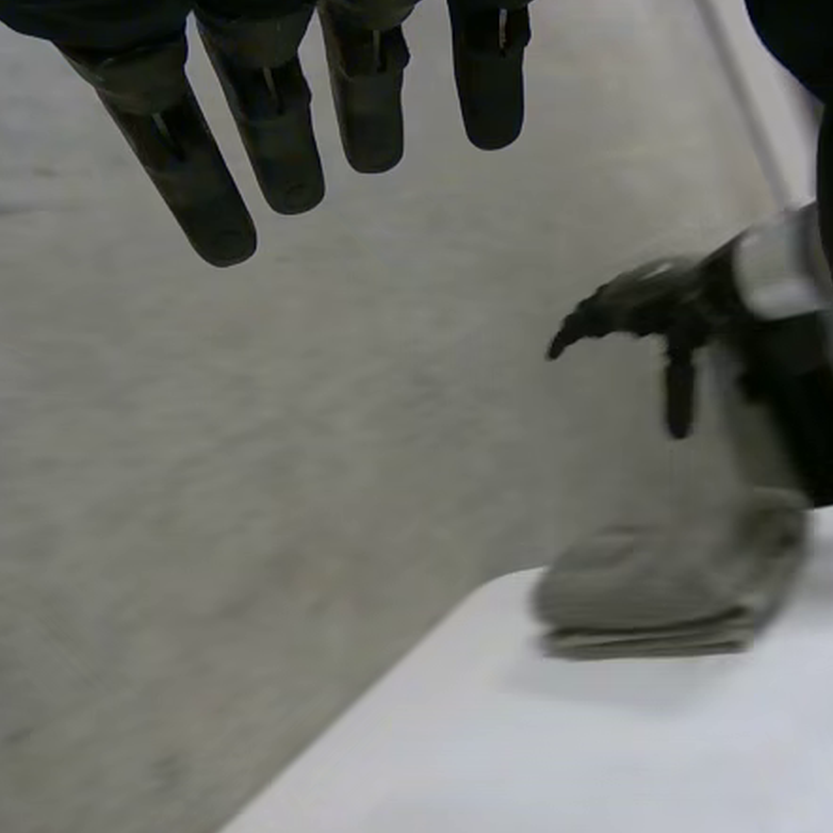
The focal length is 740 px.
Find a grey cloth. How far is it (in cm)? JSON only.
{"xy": [694, 587], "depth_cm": 52.2}
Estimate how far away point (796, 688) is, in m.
0.462
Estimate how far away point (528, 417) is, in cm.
113.5
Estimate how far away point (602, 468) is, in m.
1.256
